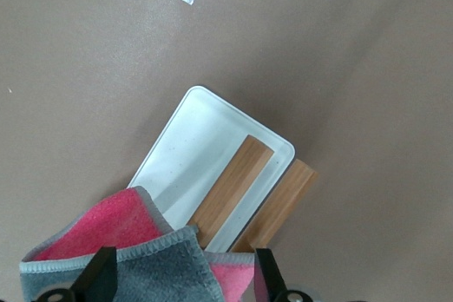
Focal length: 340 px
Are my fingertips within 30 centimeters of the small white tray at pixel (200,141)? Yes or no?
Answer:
yes
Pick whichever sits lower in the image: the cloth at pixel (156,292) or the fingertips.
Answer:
the cloth at pixel (156,292)
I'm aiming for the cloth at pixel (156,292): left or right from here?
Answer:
left
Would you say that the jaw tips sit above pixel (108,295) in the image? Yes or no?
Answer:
yes
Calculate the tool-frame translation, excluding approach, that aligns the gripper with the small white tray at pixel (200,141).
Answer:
right by 0.5 centimeters, up by 4.7 centimeters
